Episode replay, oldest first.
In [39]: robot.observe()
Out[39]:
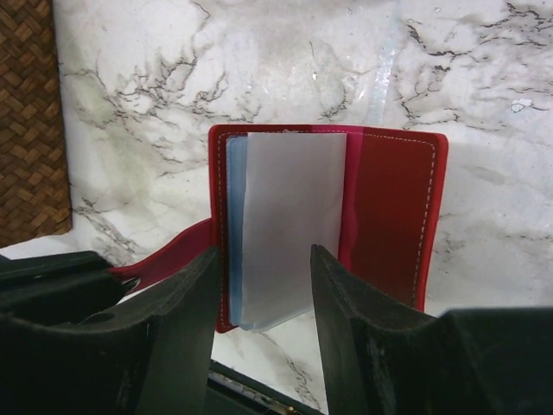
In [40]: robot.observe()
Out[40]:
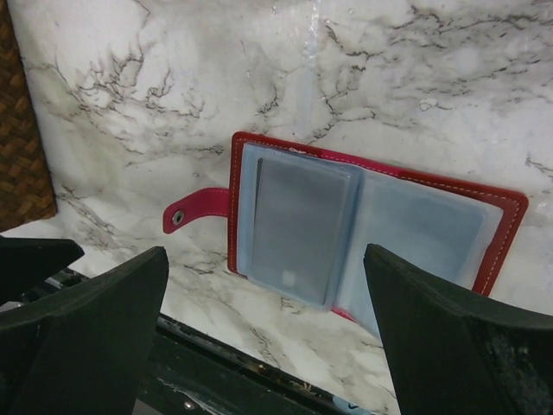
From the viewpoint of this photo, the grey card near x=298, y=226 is 7.9 inches away.
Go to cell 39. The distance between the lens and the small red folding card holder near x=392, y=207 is 5.7 inches.
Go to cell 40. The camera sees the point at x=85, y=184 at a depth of 12.0 inches.
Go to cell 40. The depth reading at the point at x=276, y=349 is 10.5 inches.
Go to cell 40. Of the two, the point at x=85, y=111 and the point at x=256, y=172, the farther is the point at x=85, y=111.
